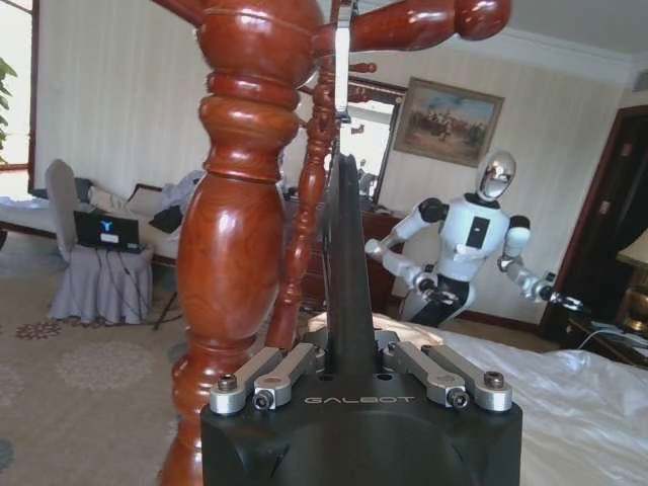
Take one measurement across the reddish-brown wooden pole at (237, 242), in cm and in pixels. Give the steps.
Physical size ≈ 7.5 cm
Endpoints: (181, 233), (281, 250)
Size in pixels = √((281 - 181)² + (250 - 233)²) = 101 px
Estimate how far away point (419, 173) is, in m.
3.496
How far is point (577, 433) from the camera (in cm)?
123.8
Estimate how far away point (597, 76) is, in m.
3.276
